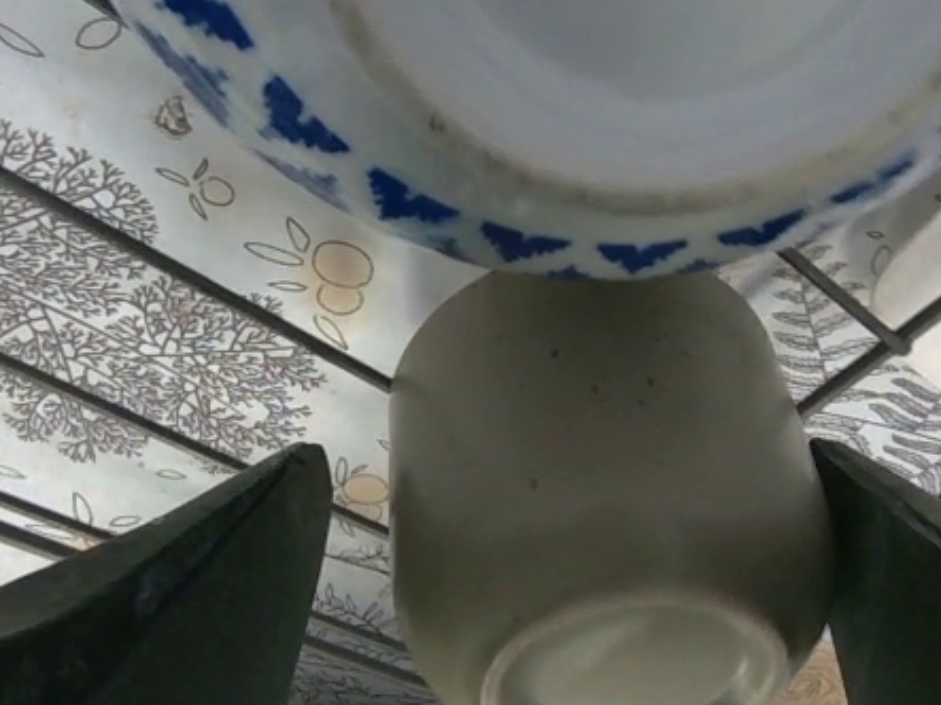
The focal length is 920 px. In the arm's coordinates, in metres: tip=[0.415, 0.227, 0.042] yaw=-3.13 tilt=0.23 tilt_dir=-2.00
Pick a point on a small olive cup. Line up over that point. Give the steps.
Small olive cup: pixel (606, 523)
Spot straight below the gripper: (564, 454)
Offset right in the picture ~ 0.001 m
Offset up in the picture ~ 0.029 m (measured parallel to the ground, though from here the point appears below the landing spot)
Picture right, in the arm's axes = (cos(yaw), sin(yaw)) = (cos(-3.13), sin(-3.13)) = (-1.000, -0.012)
Picture up, in the arm's axes = (-sin(yaw), cos(yaw)) = (0.012, -1.000)
Move = offset right * picture right + offset up * picture up = 0.001 * (-1.000, -0.012) + 0.029 * (0.012, -1.000) = (-0.001, -0.029) m
Target = tip + move = (0.415, 0.227) + (-0.001, -0.029) = (0.414, 0.198) m
Distance to move = sqrt((-0.001)**2 + (-0.029)**2) = 0.029 m
Lined up already (within 0.02 m)? 0.029 >= 0.02, so no
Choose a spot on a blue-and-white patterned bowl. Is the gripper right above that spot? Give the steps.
Blue-and-white patterned bowl: pixel (619, 13)
Spot straight below the gripper: (564, 454)
Offset right in the picture ~ 0.001 m
Offset up in the picture ~ 0.085 m
Picture right, in the arm's axes = (cos(yaw), sin(yaw)) = (cos(-3.13), sin(-3.13)) = (-1.000, -0.012)
Picture up, in the arm's axes = (-sin(yaw), cos(yaw)) = (0.012, -1.000)
Move = offset right * picture right + offset up * picture up = 0.001 * (-1.000, -0.012) + 0.085 * (0.012, -1.000) = (0.000, -0.085) m
Target = tip + move = (0.415, 0.227) + (0.000, -0.085) = (0.415, 0.142) m
Distance to move = sqrt(0.000**2 + (-0.085)**2) = 0.085 m
Lined up (within 0.02 m)? 0.085 >= 0.02, so no
